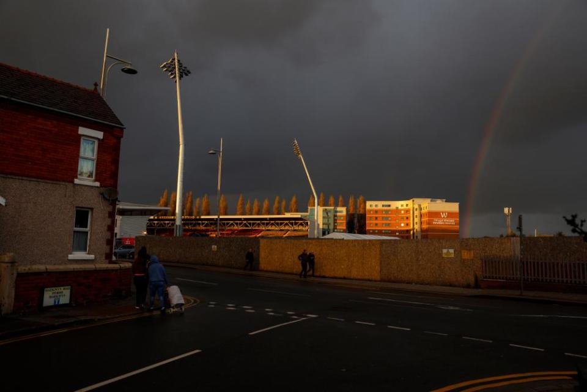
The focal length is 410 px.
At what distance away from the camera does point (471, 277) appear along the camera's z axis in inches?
938

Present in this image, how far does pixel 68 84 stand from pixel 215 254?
21884 mm

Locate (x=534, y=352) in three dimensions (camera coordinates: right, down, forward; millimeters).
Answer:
(4967, 3225, 8508)

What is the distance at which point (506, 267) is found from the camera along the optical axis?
2244 centimetres

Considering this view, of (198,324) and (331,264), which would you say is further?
(331,264)

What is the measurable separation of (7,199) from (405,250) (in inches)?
836

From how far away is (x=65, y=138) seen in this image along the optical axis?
15414 mm

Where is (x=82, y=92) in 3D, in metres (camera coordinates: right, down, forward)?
(-8.90, -4.38, 17.41)

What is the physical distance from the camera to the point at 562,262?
20797 millimetres

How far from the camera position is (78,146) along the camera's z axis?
51.9 ft

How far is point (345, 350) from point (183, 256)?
32.6 m

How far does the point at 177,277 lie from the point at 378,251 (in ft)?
42.7

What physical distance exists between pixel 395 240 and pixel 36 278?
2051 centimetres

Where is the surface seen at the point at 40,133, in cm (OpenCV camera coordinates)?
(-905, -222, 1471)

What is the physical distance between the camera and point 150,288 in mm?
13422

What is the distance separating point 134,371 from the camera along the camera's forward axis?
6.94 meters

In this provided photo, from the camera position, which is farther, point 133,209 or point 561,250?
point 133,209

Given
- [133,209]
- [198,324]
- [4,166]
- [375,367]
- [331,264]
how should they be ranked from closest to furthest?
[375,367], [198,324], [4,166], [331,264], [133,209]

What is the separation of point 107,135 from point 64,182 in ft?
9.17

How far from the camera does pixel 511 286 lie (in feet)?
73.2

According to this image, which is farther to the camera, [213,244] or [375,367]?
[213,244]

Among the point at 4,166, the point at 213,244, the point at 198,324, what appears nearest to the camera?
the point at 198,324

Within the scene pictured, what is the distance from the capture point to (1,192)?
1341 cm
